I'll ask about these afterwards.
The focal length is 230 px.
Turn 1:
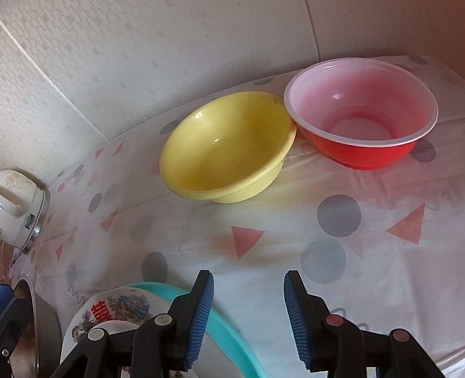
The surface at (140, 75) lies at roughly 0.30 m from the camera.
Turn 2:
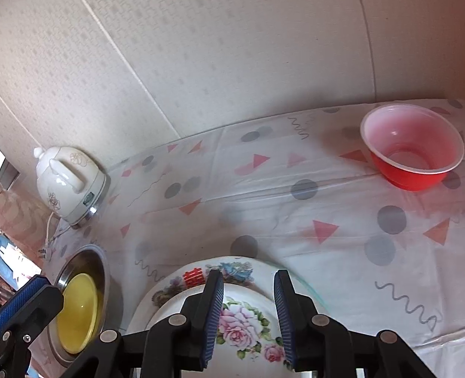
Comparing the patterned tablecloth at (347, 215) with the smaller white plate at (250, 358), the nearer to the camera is the smaller white plate.
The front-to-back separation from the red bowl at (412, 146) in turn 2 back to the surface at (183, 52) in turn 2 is 0.11 m.
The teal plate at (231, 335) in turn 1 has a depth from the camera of 0.12 m.
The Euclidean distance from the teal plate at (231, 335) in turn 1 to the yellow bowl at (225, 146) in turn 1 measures 0.17 m.
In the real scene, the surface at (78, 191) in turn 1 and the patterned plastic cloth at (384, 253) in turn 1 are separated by 0.42 m, point to point.
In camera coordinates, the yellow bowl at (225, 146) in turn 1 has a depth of 0.22 m.
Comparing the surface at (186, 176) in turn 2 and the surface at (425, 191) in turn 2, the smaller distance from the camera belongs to the surface at (425, 191) in turn 2.
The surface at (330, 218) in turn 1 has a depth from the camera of 0.15 m.
